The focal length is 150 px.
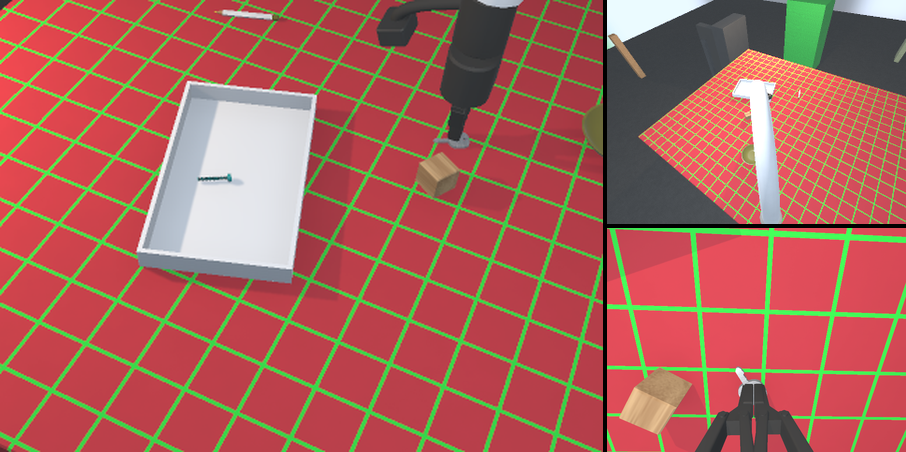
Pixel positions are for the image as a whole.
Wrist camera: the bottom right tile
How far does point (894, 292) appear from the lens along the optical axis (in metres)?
0.123

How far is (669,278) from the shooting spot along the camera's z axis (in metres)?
0.117

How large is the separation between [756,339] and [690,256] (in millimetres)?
83

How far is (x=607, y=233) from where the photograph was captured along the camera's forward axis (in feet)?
0.349

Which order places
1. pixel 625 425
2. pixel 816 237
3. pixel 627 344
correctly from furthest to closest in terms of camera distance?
1. pixel 625 425
2. pixel 627 344
3. pixel 816 237

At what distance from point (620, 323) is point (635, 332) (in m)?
0.013

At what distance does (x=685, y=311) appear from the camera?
12.5cm

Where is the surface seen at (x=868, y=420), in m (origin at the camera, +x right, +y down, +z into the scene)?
(0.125, 0.089, 0.166)

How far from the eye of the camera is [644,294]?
0.120m

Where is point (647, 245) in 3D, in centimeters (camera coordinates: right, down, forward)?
(-8.0, -7.0, 10.9)

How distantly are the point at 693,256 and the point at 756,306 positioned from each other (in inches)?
2.36

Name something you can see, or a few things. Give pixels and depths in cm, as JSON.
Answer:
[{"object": "block", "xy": [655, 400], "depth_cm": 11.2}]

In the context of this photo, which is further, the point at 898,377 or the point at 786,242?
the point at 898,377

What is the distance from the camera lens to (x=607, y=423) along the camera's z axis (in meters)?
0.161

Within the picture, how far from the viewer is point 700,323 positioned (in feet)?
0.421

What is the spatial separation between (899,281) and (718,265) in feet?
0.474

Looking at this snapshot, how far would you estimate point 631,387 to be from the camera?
0.483 feet

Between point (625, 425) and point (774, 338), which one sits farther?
point (625, 425)
